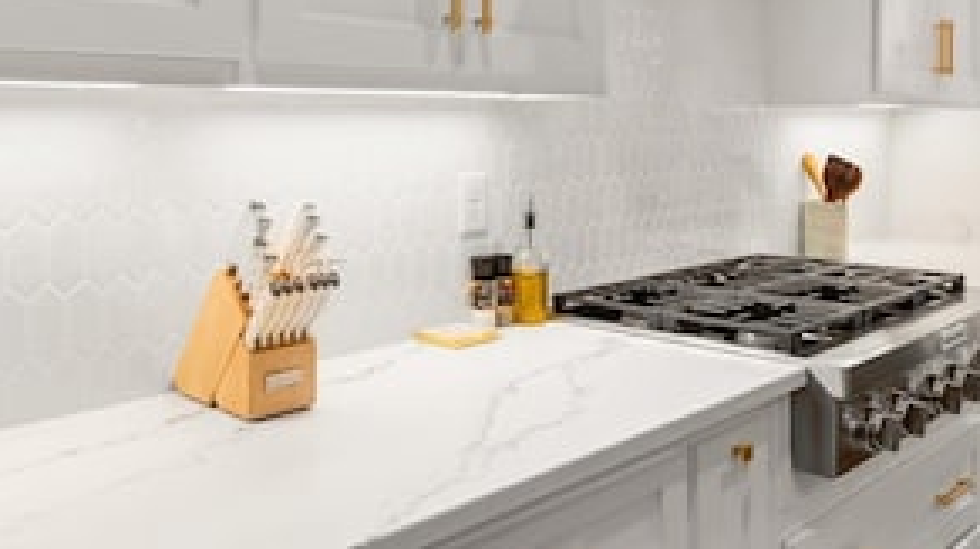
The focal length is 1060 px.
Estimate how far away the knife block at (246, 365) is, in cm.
144.6
